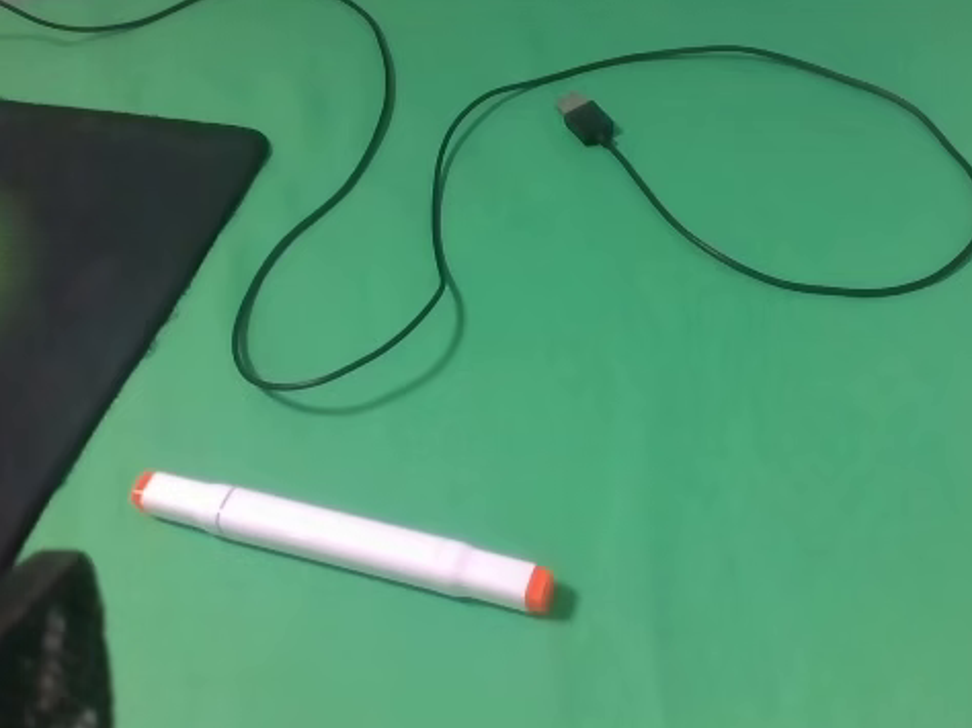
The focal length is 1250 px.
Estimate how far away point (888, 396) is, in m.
0.445
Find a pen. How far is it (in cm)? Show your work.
Pixel: (337, 540)
Opposite edges: (337, 566), (350, 515)
Size in the image = √((350 − 337)² + (566 − 515)²) = 53 px
Physical size ≈ 1.7 cm
Distance = focal length × physical size / size in the image = 1250 × 1.7 / 53 = 40.1 cm
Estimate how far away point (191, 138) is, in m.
0.591
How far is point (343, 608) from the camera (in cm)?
40.9
